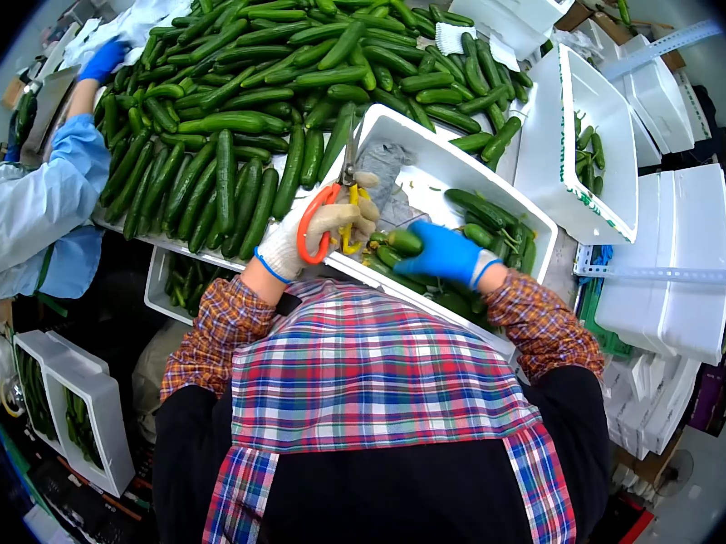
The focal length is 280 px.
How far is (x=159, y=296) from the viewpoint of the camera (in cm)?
88.6

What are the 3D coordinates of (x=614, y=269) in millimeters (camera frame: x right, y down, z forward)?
(627, -9, 483)

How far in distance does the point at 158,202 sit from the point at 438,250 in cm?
53.0

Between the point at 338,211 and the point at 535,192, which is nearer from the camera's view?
the point at 338,211

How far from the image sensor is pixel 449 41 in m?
0.465

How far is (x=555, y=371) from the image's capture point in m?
0.264

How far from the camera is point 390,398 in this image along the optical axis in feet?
0.651

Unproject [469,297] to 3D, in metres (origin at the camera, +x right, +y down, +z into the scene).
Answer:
(0.187, 0.045, 0.464)

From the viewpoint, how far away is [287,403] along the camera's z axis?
0.190 meters

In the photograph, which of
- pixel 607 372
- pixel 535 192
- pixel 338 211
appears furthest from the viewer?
pixel 607 372

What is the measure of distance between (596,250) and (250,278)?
81.0 cm

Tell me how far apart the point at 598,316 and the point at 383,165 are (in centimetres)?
67.4

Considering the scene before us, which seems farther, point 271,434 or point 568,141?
point 568,141

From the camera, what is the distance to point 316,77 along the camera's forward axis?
1.311ft

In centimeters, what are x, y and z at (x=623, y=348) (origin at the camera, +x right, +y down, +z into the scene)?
(87.6, 25.9, 60.2)

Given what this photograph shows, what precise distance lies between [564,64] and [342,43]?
0.513 metres

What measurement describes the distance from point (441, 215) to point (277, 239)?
1.097 ft

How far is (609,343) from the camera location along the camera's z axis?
0.588 metres

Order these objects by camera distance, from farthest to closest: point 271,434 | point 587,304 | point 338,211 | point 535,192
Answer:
point 587,304 > point 535,192 > point 338,211 > point 271,434

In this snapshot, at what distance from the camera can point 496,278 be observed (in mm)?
340

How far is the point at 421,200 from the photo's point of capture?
520 millimetres

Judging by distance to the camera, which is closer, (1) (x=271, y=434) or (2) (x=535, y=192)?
(1) (x=271, y=434)

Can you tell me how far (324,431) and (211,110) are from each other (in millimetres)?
553
